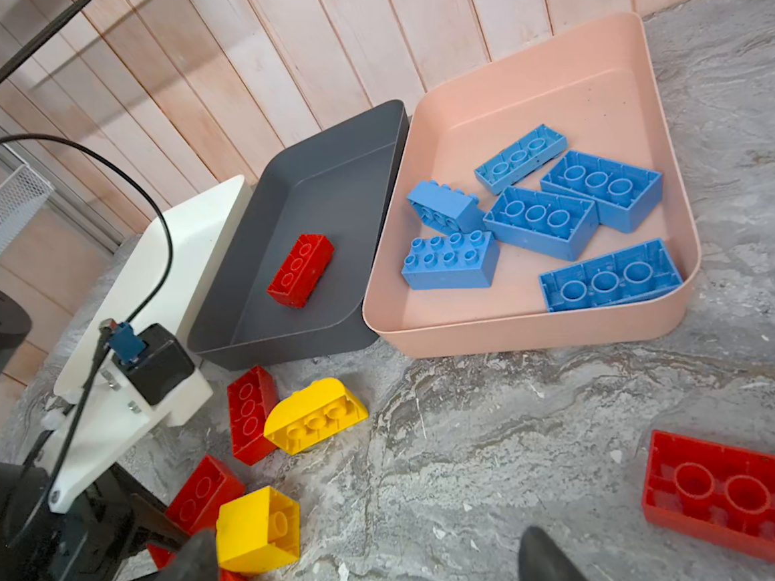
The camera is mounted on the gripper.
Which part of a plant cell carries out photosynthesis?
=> The chloroplast
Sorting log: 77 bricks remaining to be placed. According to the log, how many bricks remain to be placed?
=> 77 bricks
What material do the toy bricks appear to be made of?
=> The toy bricks appear to be made of plastic.
Looking at the image, is the blue bricks at <542, 221> situated on the gripper's left or right?
=> right
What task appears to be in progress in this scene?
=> Toy building bricks appear to be being sorted into trays by colour.
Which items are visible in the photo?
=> Toy bricks, trays, a cable and robotic equipment
